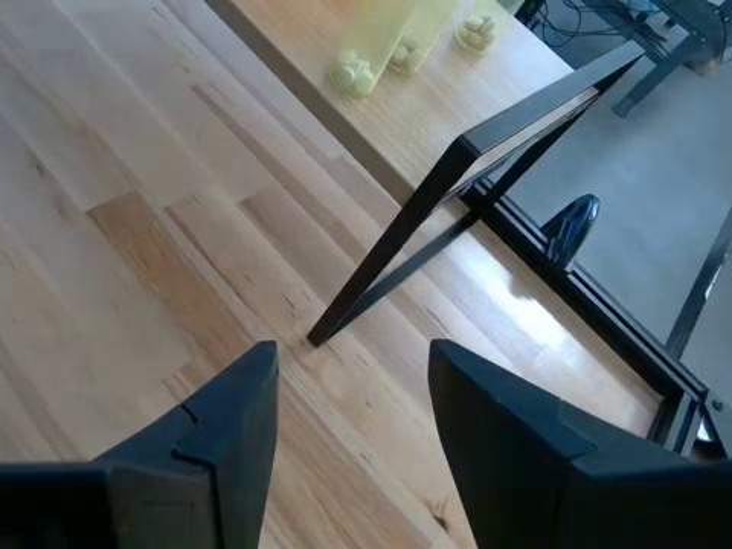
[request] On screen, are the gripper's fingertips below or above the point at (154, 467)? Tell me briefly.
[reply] The gripper's fingertips appear above the point at (154, 467) in the photo.
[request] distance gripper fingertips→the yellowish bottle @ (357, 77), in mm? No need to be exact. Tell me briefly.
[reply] About 152 mm.
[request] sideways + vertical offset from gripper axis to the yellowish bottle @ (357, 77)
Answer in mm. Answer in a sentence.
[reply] It's 8 mm to the right and 62 mm up in the gripper's frame.
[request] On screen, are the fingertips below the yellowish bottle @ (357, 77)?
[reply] Yes.
